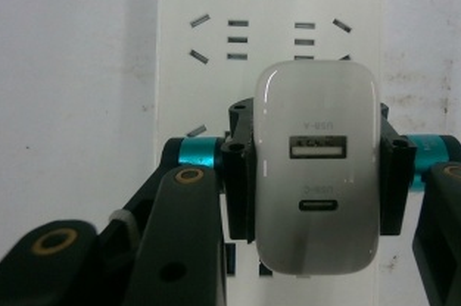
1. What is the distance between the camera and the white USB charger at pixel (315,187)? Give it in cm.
9.1 cm
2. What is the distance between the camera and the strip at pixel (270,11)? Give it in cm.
12.1 cm
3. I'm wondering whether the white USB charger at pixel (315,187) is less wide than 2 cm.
no
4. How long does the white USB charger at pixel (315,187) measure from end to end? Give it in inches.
2.4 in
